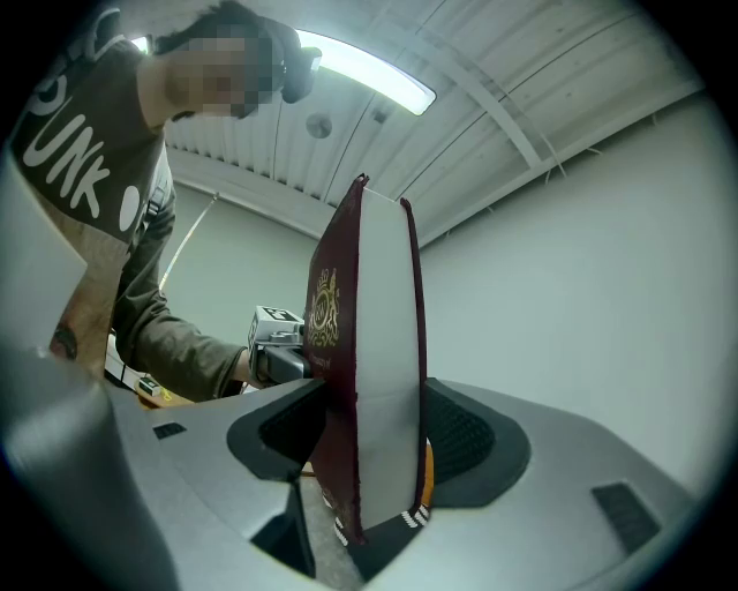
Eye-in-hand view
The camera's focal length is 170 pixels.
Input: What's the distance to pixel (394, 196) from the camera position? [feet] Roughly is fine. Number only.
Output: 5
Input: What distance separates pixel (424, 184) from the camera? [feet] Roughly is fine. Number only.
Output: 5
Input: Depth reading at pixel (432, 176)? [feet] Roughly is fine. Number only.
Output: 4
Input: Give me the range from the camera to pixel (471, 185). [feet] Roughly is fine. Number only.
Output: 4
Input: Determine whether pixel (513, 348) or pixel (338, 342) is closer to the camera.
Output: pixel (338, 342)
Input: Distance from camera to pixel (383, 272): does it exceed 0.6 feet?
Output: No
